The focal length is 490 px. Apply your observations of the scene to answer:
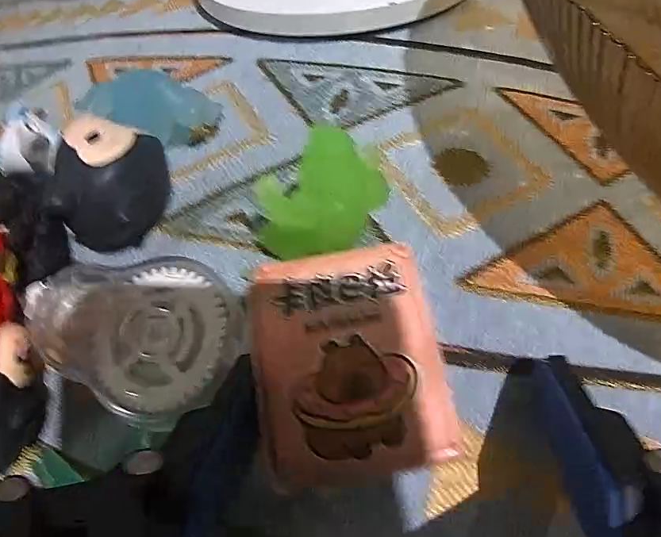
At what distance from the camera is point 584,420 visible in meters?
0.085

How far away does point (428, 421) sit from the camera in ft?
0.329

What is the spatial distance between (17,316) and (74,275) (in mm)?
24

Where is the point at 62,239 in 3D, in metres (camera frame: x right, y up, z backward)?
(-0.086, 0.008, -0.139)

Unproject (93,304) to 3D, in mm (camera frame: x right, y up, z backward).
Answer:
(-69, -11, -131)

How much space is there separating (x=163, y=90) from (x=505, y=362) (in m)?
0.142

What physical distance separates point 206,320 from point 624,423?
4.00 inches

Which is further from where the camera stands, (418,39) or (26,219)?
(418,39)

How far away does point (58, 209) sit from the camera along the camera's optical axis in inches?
5.09

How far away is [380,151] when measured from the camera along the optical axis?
0.164m

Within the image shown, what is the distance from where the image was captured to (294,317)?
0.383 feet

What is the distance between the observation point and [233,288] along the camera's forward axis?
0.144 m

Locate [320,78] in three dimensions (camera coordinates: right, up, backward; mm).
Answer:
(-5, 75, -186)

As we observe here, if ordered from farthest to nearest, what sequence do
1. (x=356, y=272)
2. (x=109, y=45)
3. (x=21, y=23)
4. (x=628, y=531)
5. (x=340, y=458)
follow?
(x=21, y=23)
(x=109, y=45)
(x=356, y=272)
(x=340, y=458)
(x=628, y=531)

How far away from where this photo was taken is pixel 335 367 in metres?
0.109

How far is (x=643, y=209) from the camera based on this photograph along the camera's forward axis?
0.140m

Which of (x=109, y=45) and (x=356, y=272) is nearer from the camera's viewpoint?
(x=356, y=272)

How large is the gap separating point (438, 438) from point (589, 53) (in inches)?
3.53

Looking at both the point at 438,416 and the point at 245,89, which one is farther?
the point at 245,89

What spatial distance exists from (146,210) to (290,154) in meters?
0.054

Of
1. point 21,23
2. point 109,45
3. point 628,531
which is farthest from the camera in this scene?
point 21,23

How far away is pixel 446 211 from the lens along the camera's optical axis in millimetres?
149

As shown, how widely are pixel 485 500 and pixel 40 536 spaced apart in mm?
98
